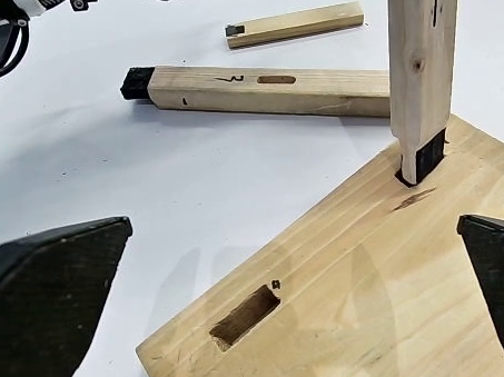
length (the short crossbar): 13.4 centimetres.
